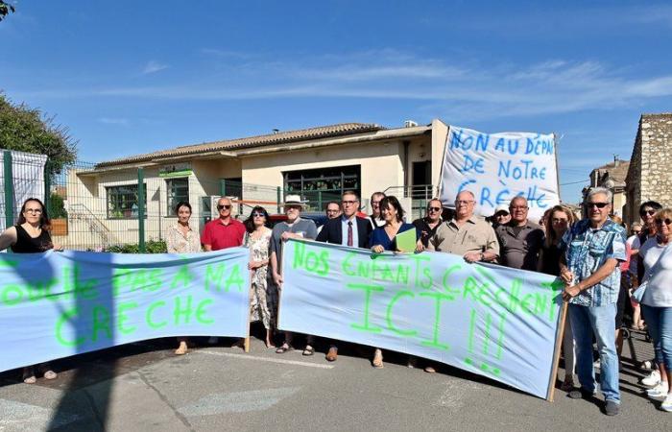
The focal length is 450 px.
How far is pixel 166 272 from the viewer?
16.5 feet

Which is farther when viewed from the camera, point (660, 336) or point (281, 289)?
point (281, 289)

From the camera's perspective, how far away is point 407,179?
1727 cm

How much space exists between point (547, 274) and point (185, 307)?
12.4 feet

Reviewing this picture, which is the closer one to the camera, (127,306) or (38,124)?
(127,306)

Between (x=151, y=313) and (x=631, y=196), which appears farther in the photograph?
(x=631, y=196)

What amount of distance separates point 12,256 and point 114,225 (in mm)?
4890

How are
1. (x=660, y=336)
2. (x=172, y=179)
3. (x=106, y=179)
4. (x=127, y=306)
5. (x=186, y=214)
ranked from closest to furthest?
(x=660, y=336), (x=127, y=306), (x=186, y=214), (x=106, y=179), (x=172, y=179)

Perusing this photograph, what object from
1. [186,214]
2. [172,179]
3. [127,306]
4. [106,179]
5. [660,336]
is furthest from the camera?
[172,179]

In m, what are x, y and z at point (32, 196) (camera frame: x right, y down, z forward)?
(-4.42, -0.29, 6.61)

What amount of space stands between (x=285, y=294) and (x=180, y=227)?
1.59 m

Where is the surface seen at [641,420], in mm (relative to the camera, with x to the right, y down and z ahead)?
(2366, 1586, 3520)

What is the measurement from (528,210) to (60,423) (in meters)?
4.92

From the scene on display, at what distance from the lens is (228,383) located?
4230mm

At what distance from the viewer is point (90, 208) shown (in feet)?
26.3

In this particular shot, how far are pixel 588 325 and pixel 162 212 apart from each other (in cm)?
923

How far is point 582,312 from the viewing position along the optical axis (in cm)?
389

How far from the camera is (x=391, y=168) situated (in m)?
17.2

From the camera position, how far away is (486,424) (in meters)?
3.42

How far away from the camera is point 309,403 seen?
3777mm

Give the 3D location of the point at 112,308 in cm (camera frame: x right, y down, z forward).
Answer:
(-228, 94, 464)

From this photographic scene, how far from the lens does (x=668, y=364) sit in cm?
376

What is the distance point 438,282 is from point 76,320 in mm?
3542
